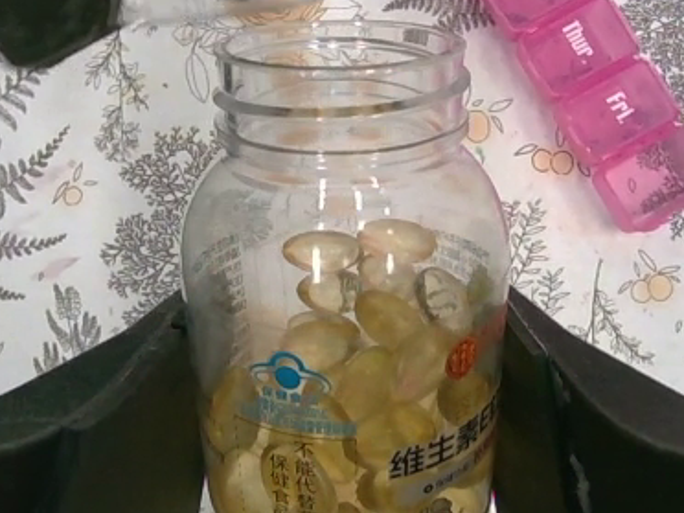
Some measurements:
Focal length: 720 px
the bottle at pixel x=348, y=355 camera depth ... 97 mm
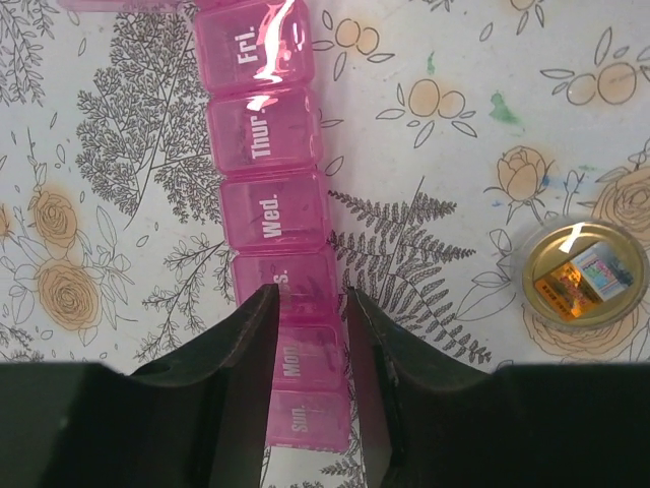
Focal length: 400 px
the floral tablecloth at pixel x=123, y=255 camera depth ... 192 mm
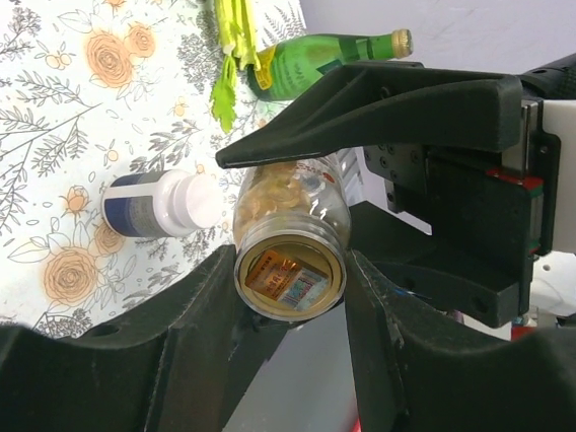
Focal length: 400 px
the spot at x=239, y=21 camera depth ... 427 mm
